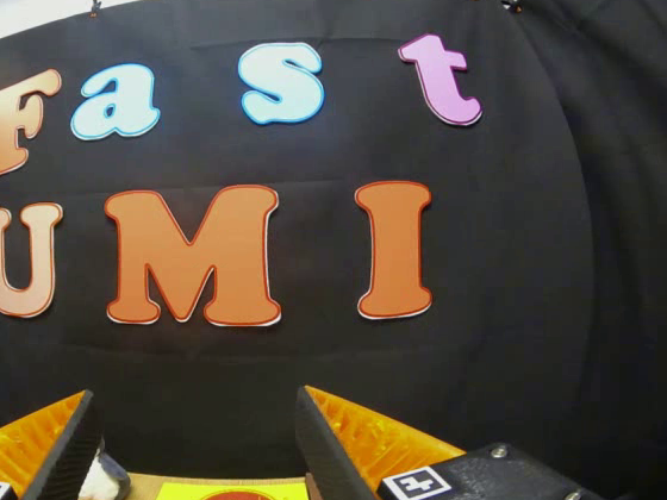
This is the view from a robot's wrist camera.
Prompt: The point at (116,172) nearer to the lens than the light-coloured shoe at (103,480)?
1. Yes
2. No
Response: 2. No

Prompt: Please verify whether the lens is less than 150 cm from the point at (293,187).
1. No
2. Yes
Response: 2. Yes

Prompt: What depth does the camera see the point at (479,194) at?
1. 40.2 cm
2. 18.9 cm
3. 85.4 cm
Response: 3. 85.4 cm

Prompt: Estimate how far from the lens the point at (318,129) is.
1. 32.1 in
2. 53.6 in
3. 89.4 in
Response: 1. 32.1 in

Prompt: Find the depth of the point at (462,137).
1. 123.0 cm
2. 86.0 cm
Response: 2. 86.0 cm

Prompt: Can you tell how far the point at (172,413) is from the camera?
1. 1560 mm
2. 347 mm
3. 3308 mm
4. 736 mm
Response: 4. 736 mm

